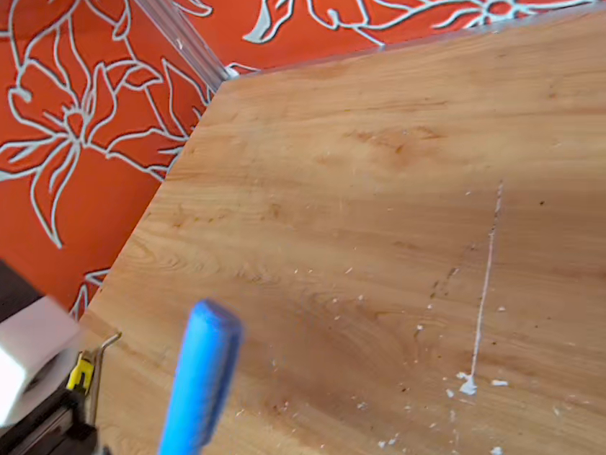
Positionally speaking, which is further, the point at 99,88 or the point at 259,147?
the point at 99,88

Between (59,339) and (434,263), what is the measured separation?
337 mm

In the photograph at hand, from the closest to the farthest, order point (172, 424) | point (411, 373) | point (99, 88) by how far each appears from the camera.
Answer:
point (172, 424) → point (411, 373) → point (99, 88)

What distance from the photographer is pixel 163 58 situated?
0.833 metres

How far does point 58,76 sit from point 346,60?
17.12 inches

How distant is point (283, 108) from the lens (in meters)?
0.706

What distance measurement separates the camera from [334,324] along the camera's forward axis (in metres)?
0.458

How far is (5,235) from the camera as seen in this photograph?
2.165 feet

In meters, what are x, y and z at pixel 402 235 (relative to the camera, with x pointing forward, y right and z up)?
(0.472, 0.091, -0.006)

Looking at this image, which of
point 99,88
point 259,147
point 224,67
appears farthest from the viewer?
point 224,67

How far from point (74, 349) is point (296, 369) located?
0.989 feet

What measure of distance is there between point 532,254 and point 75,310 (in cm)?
65.7

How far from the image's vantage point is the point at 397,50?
0.637 m

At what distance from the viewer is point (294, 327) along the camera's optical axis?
1.577ft

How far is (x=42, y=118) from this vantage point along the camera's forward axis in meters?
0.685

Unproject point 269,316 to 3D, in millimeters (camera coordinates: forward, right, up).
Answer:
(505, -38, -86)

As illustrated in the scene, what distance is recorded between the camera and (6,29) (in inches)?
25.13

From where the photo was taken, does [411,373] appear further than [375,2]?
No

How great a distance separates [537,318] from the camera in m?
0.369

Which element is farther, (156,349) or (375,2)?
(375,2)

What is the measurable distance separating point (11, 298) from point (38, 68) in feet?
2.091

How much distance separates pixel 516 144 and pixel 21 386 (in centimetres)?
43.3

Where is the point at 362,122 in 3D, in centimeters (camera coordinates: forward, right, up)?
(59.3, 6.9, 11.9)
